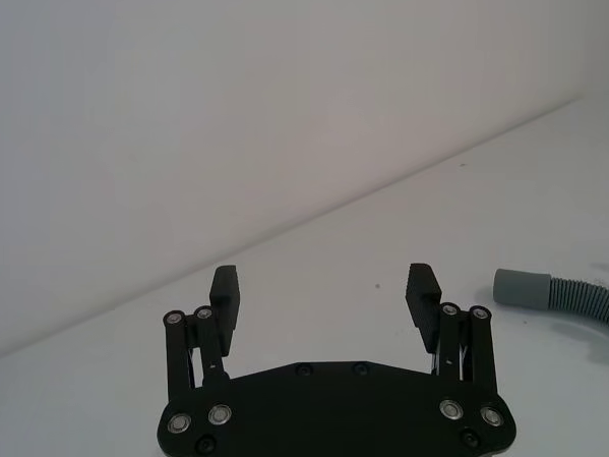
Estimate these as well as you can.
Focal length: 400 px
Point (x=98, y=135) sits 38.0 centimeters from the camera.
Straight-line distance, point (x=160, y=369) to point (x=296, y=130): 30.4 centimeters.
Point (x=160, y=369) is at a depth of 36.8 centimeters.
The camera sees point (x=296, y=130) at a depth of 48.9 centimeters.
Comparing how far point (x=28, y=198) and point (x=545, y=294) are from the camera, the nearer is point (x=545, y=294).
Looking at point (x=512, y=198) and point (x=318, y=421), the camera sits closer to point (x=318, y=421).
